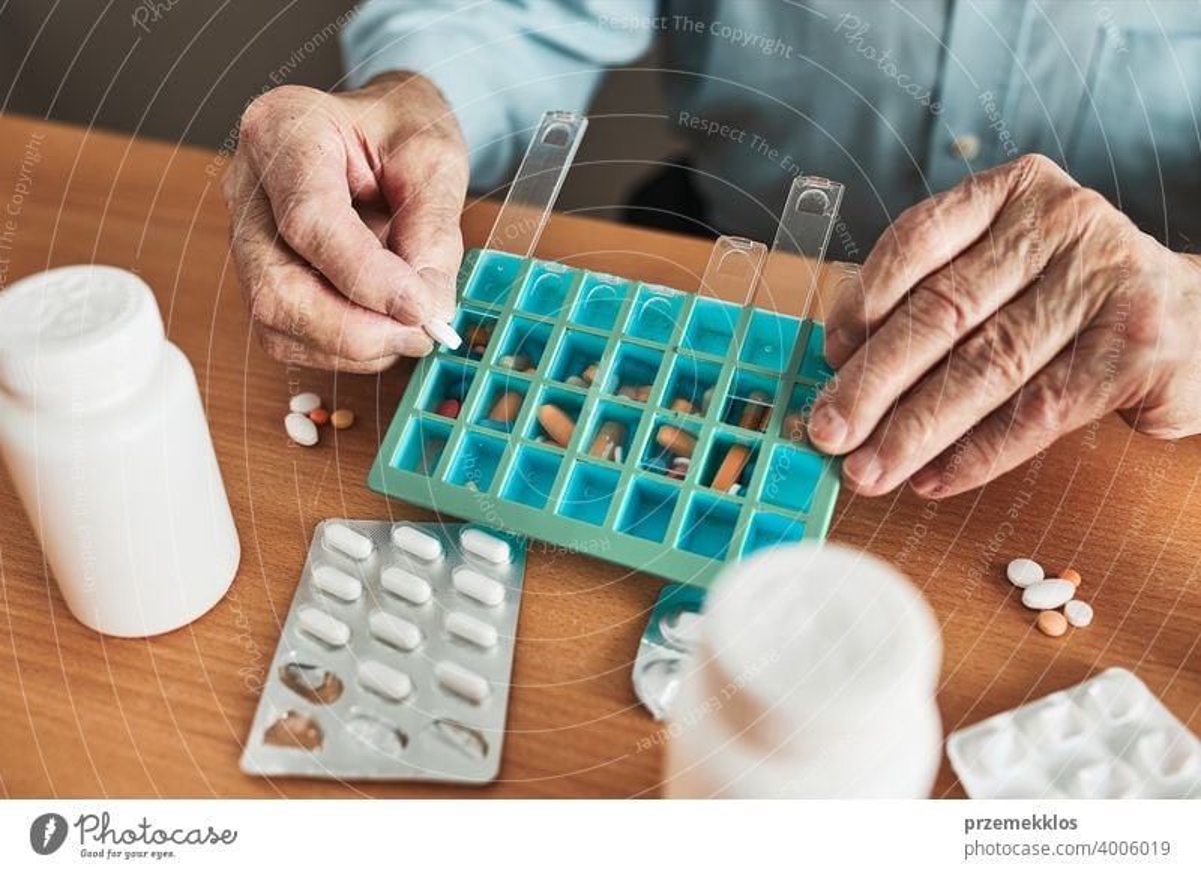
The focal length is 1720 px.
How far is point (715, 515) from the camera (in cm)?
51.7
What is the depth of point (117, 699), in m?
0.50
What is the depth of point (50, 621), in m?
0.52
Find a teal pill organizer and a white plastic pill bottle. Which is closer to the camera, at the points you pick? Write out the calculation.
Teal pill organizer: pixel (620, 396), depth ~ 53.5 cm
White plastic pill bottle: pixel (809, 683), depth ~ 41.6 cm
Comparison: 41.6 < 53.5
Closer: white plastic pill bottle
